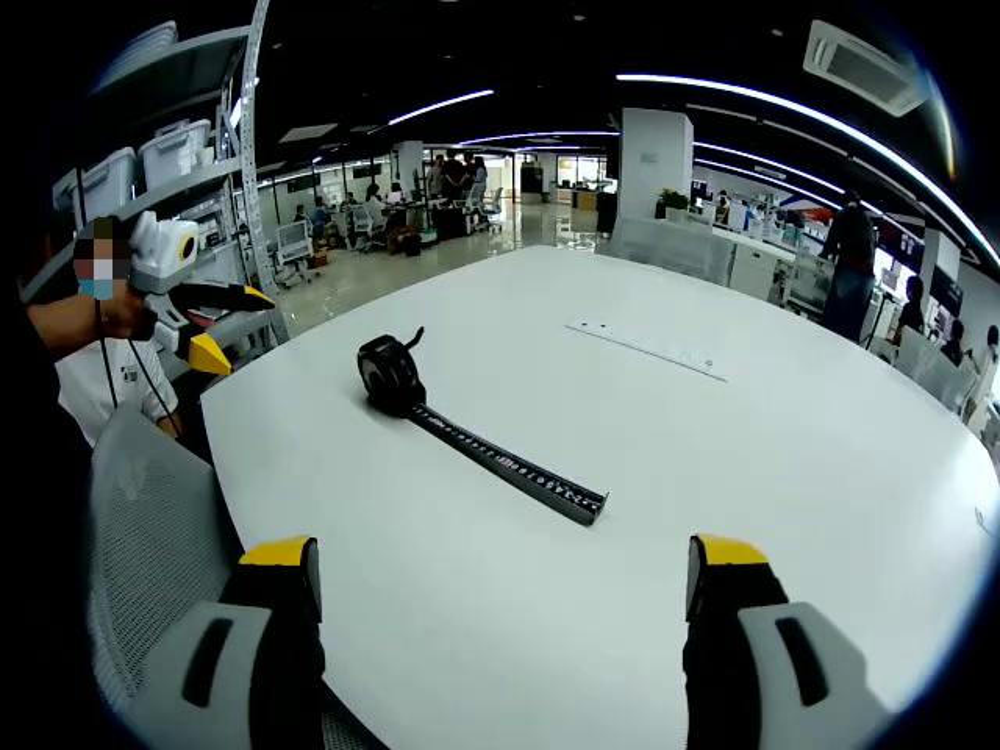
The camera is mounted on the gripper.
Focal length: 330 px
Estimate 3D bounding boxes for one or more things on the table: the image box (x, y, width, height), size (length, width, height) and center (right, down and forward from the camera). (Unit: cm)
black tape measure: [358, 328, 248, 199]; [29.8, 6.2, 8.0]; [-3.1, 4.2, 32.2] cm

